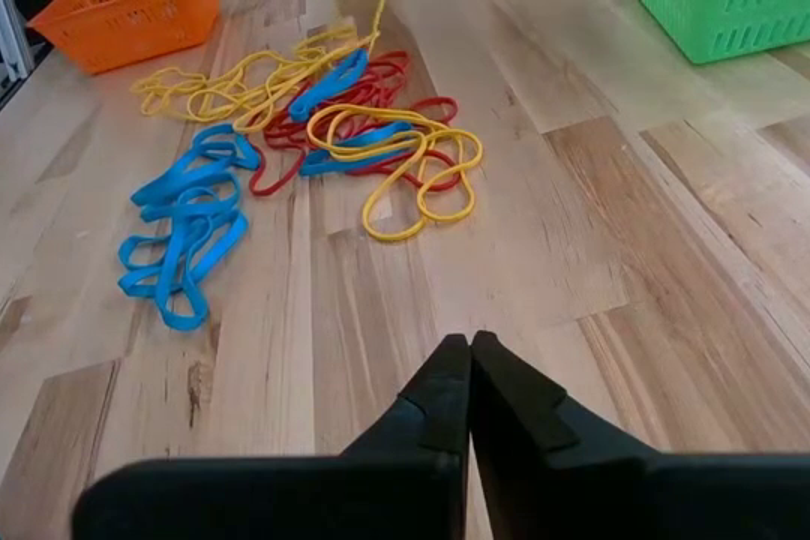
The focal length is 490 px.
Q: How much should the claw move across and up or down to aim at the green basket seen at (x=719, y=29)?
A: 14.2 centimeters to the right, 8.5 centimeters up.
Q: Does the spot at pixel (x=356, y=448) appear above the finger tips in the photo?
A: No.
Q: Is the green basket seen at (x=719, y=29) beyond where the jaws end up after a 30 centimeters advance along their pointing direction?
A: No.
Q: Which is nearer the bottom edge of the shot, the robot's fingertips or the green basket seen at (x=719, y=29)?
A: The robot's fingertips.
